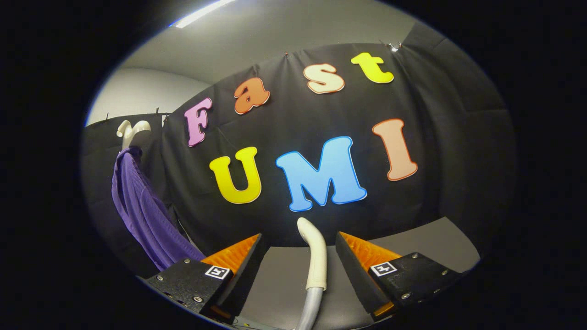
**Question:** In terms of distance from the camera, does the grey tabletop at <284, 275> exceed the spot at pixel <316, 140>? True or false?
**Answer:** False.

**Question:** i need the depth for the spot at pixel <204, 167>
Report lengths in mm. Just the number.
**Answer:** 733

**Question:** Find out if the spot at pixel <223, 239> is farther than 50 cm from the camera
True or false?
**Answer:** True.

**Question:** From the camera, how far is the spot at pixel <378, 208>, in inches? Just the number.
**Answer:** 22.2

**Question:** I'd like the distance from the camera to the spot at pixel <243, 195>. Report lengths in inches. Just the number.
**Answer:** 27.2

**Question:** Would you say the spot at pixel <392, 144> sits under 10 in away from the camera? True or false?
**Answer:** False.

